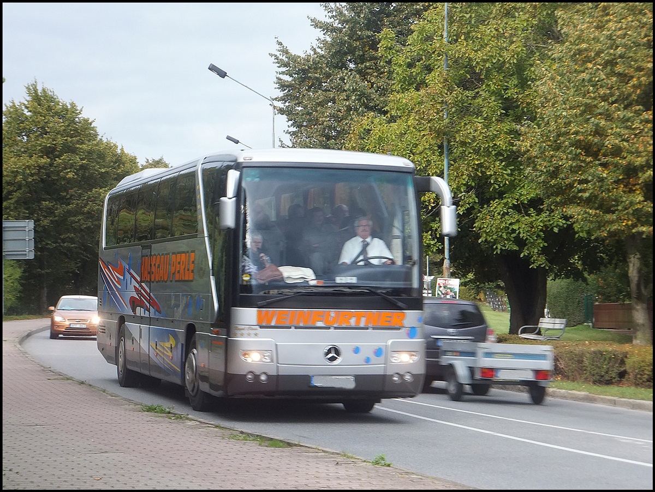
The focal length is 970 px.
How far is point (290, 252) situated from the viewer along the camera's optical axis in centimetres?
1235

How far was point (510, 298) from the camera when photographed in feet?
113

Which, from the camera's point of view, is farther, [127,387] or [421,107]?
[421,107]

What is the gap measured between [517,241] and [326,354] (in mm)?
19880

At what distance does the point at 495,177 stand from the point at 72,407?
18170 mm

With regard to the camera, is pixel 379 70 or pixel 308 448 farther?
pixel 379 70

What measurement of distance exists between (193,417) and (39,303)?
2369 inches

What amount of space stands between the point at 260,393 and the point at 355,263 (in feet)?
6.73

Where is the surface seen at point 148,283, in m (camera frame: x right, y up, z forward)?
(-3.04, -0.64, 16.47)

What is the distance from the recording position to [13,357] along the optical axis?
24.8m

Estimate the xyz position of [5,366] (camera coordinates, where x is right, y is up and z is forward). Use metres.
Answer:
(-7.15, -2.68, 21.53)

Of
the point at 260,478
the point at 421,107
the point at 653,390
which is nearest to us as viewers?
the point at 653,390

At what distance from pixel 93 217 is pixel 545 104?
51792mm

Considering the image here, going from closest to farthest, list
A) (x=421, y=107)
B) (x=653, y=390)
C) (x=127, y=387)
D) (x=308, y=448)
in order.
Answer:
(x=653, y=390) < (x=308, y=448) < (x=127, y=387) < (x=421, y=107)

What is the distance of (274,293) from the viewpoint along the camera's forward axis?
12.3 metres

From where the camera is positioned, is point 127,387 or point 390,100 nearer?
point 127,387

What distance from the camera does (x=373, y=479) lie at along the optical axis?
800 cm

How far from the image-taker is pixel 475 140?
90.4 ft

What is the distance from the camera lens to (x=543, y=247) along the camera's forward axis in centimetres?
3141

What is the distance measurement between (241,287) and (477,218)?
61.9 ft

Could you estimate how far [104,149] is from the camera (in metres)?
70.6

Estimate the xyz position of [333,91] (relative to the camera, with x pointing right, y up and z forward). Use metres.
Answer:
(0.28, 6.83, 42.84)

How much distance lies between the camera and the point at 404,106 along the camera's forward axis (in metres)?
30.2
